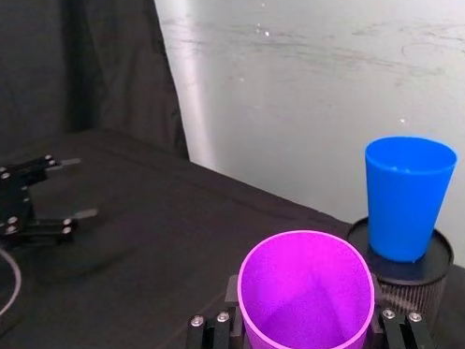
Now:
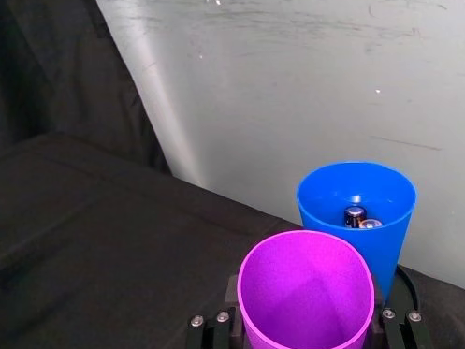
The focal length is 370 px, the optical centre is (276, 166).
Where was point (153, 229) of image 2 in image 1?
[202, 209]
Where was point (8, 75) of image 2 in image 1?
[74, 73]
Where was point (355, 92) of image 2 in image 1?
[381, 120]
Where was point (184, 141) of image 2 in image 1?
[210, 158]
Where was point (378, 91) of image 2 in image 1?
[403, 120]
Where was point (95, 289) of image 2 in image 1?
[152, 249]
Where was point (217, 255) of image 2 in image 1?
[262, 233]
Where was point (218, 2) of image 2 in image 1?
[267, 33]
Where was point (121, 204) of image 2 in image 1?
[170, 188]
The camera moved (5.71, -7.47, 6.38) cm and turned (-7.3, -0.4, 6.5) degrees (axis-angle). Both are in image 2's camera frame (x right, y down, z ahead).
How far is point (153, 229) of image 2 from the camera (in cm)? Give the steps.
Match in image 1: (202, 209)
Lens distortion: small
With the camera's turn undone = (202, 209) rotated by (7.3, 0.4, -6.5) degrees = (208, 170)
Disparity in y = 170 − 229 = -59 px
Pixels from centre = 170 − 166 = 4 px
Depth = (focal length × move down − pixels from centre × move ahead) ÷ disparity = (370 × (-7.47) − 4 × 6.38) ÷ (-59) = (-2763.9 − 25.52) ÷ (-59) = -2789.42 ÷ (-59) = 47.3 cm
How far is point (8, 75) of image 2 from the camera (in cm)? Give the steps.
Match in image 1: (74, 73)
Lens distortion: small
With the camera's turn undone = (74, 73) rotated by (7.3, 0.4, -6.5) degrees = (58, 46)
Disparity in x = 58 − 8 = 50 px
Pixels from centre = 58 − 276 = -218 px
Depth = (focal length × move right − pixels from centre × move ahead) ÷ disparity = (370 × 5.71 − (-218) × 6.38) ÷ 50 = (2112.7 − (-1390.84)) ÷ 50 = 3503.54 ÷ 50 = 70.1 cm
